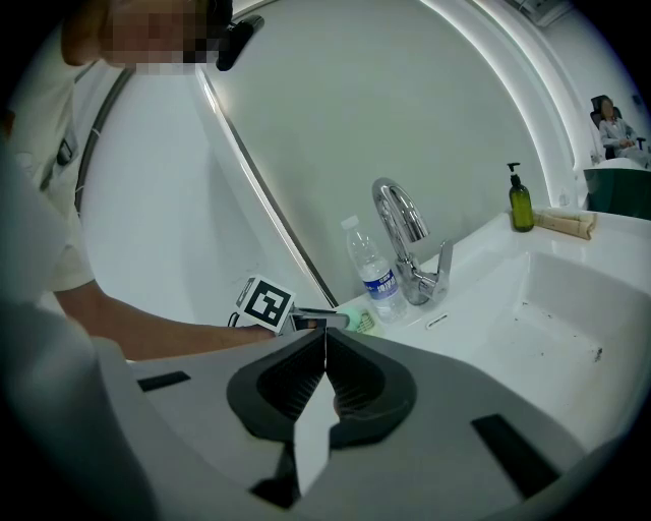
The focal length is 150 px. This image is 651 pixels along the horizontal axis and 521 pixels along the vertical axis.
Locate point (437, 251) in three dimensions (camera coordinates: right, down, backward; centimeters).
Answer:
(44.5, -2.6, -53.8)

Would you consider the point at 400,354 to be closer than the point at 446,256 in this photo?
Yes

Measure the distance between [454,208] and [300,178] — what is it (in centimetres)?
60.0

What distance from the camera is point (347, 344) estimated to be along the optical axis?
3.24 inches

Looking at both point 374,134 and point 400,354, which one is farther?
point 374,134

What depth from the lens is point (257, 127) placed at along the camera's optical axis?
1.469 ft

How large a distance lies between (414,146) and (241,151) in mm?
645

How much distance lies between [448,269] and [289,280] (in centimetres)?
35.8

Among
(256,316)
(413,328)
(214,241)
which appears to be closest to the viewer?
(256,316)

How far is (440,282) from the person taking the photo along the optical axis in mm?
219

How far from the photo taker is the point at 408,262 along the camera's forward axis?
27.5 centimetres

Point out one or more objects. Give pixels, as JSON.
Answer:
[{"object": "pump bottle", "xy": [520, 198]}]

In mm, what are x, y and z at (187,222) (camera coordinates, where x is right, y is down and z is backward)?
(-409, -106, -357)

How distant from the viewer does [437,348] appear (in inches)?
9.33

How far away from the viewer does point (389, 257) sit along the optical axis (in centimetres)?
55.7

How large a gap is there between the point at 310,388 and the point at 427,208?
631 mm

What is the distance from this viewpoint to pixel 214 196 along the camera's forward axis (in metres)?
0.34

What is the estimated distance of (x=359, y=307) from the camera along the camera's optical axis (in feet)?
1.15
